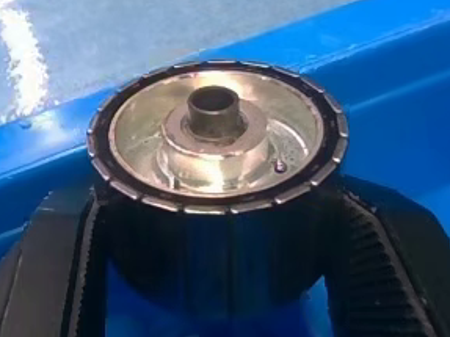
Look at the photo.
<question>distance camera the metal roller at [217, 155]
(A) 3.4 inches (B) 1.9 inches</question>
<answer>A</answer>
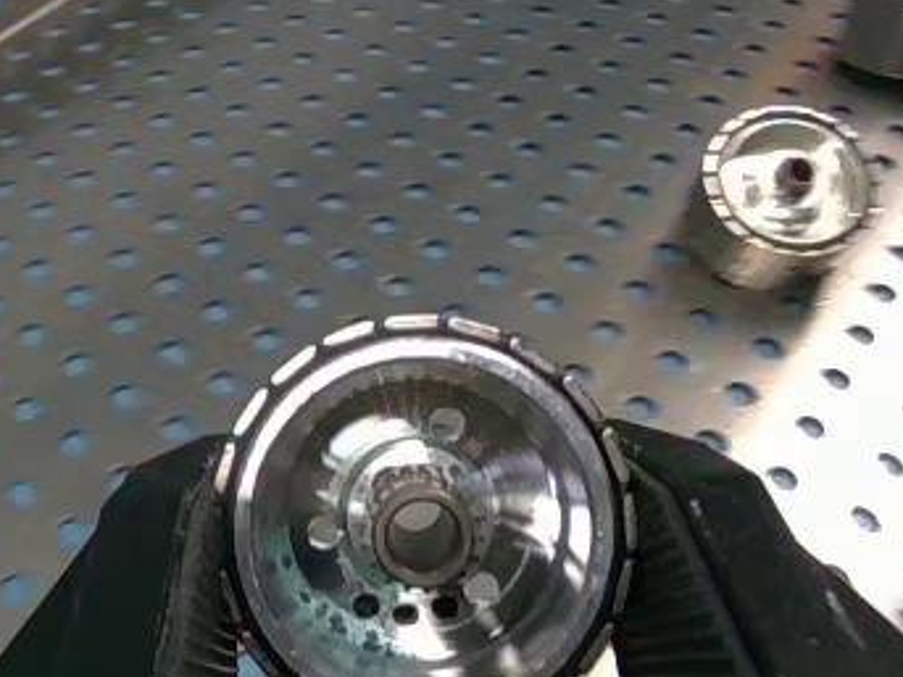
<question>distance camera the metal roller at [788, 188]
(A) 9.7 inches (B) 30.6 inches (C) 17.2 inches</question>
<answer>A</answer>
